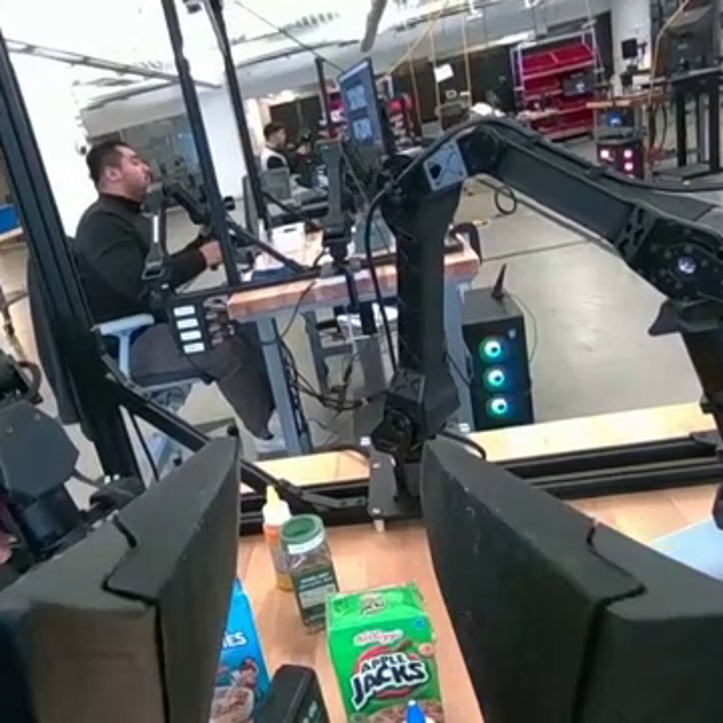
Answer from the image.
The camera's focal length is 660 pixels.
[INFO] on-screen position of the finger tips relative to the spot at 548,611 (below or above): above
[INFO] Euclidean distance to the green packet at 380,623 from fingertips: 40.2 centimeters
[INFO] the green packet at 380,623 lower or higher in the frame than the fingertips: lower
